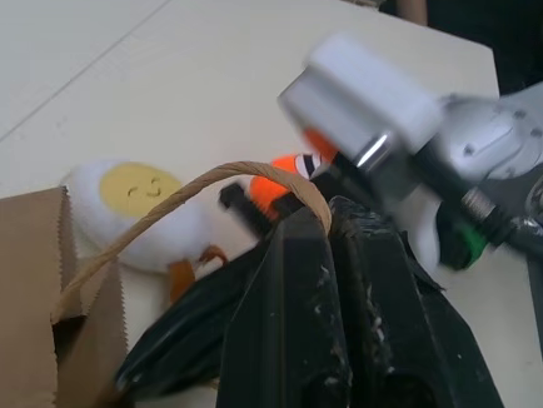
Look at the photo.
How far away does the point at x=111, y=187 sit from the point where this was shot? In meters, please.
about 0.282 m
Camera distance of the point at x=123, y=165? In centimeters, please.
about 29.8 cm
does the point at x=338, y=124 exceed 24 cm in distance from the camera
no
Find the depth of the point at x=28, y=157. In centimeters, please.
about 32.8 cm
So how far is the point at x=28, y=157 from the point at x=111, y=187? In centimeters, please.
about 8.5 cm
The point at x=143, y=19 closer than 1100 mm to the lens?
yes
